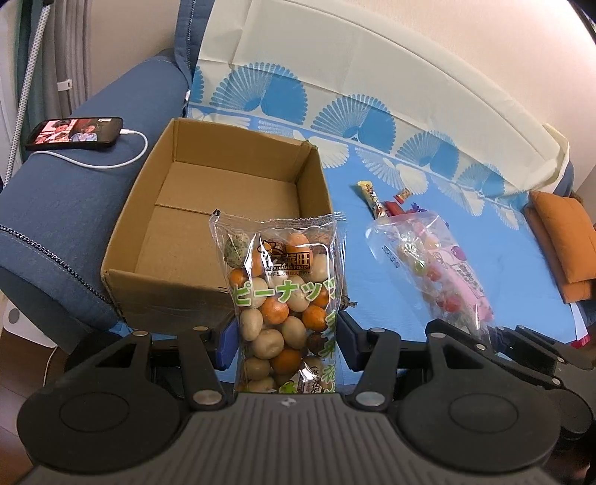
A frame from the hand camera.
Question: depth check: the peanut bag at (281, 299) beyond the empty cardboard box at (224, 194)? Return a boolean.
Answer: False

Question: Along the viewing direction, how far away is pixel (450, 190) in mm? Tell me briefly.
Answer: Somewhere near 840 mm.

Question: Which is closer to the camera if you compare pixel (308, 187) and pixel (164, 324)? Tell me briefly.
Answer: Pixel (164, 324) is nearer.

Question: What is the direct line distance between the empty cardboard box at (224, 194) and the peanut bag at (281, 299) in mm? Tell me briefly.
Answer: I get 395 mm.

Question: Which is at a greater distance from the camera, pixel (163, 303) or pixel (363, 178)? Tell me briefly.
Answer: I'd go with pixel (363, 178).

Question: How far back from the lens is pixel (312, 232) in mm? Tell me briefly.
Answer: 148 mm.

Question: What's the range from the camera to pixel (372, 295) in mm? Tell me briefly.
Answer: 485 mm or so.

